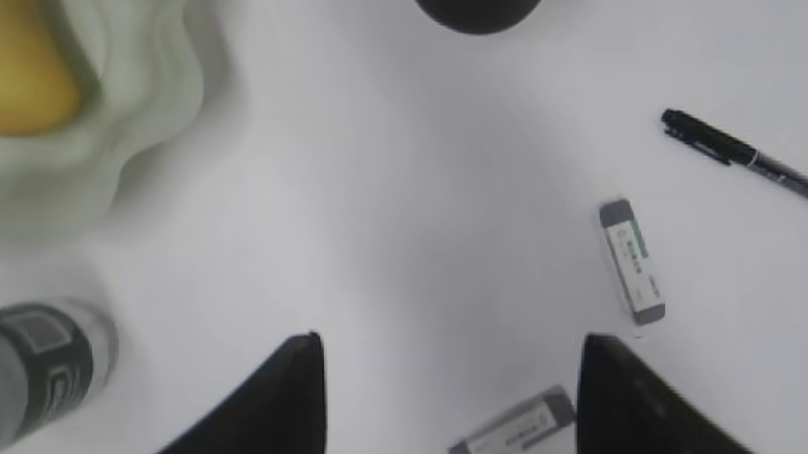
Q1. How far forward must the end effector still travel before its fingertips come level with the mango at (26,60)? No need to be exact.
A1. 21 cm

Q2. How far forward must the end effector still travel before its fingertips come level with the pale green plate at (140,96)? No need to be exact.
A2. 22 cm

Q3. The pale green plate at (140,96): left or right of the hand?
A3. left

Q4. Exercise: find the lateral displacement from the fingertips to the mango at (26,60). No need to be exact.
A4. 19 cm to the left

